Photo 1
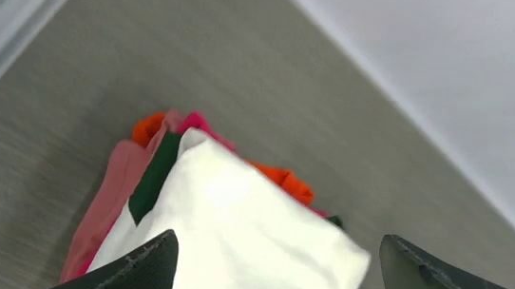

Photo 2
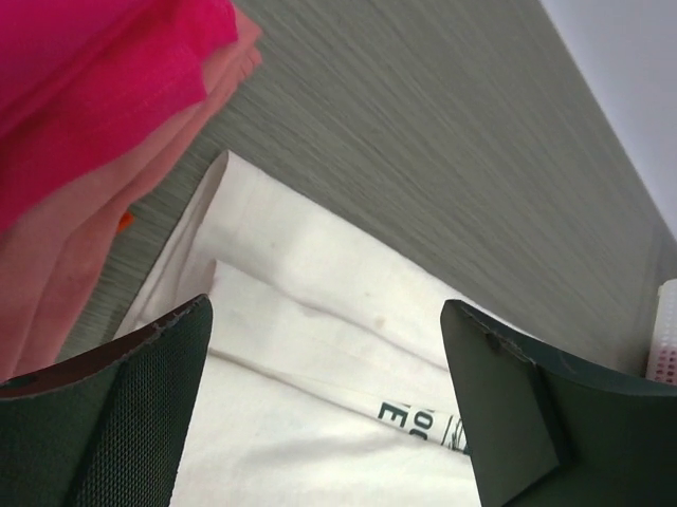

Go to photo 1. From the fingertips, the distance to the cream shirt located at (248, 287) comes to 21.8 centimetres.
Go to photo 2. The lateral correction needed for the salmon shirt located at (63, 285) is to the left.
